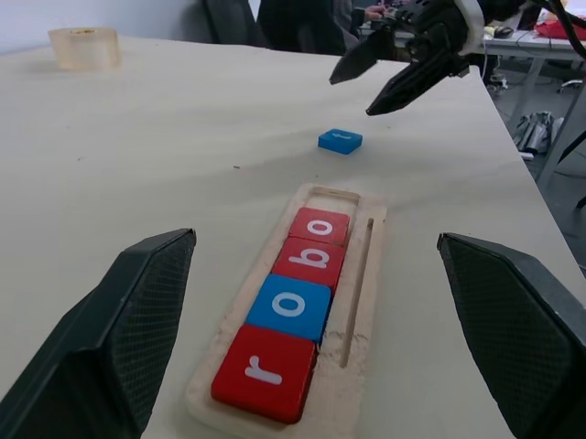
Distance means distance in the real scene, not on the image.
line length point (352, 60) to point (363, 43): 18 millimeters.
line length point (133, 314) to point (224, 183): 194 millimeters.
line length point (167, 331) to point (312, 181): 192 millimeters.
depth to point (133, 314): 63 millimeters.
